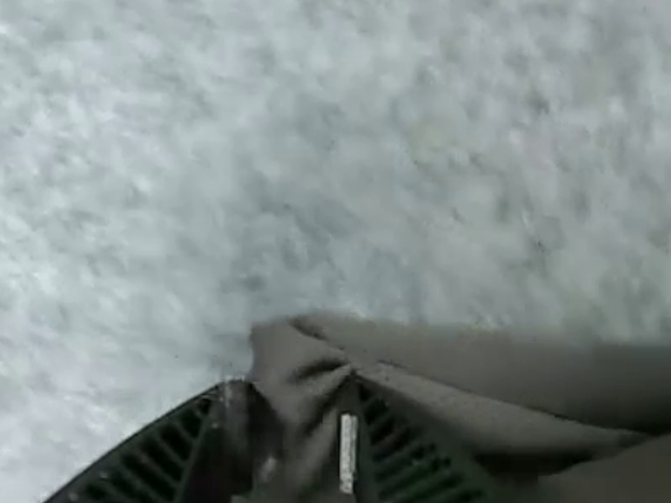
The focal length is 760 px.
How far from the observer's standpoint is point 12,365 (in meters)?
0.130

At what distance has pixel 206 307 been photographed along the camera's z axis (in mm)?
133

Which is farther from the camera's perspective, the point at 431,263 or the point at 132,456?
the point at 431,263

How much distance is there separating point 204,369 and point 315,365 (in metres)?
0.020

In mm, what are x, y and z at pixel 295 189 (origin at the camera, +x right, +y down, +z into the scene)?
(-7, -11, 132)

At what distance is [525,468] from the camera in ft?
0.450

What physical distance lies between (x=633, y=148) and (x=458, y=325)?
0.138ft

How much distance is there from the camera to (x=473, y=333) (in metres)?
0.136

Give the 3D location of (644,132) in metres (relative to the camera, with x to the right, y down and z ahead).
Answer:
(0.052, -0.020, 0.136)

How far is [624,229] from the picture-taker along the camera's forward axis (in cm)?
13.9

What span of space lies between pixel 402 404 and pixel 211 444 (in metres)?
0.034

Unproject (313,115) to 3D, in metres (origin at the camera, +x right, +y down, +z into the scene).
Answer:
(-0.004, -0.023, 0.130)

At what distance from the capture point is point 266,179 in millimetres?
131

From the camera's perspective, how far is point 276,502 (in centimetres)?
13.2

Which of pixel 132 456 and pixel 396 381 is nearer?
pixel 132 456

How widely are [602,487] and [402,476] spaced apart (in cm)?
5.2

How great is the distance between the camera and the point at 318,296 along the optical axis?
135 millimetres

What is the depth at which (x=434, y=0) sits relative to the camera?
12.9 centimetres

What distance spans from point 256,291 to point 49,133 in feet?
0.144

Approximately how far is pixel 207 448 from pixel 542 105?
7.9 cm
